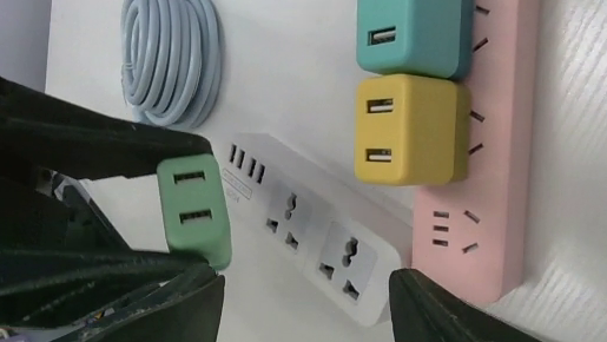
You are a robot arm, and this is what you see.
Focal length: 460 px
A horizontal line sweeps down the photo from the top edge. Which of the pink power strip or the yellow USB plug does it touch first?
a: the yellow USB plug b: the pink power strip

a

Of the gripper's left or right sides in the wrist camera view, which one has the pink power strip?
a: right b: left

a

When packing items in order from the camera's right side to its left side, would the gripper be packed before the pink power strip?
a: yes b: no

b

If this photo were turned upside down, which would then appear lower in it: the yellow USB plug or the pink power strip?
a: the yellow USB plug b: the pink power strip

a

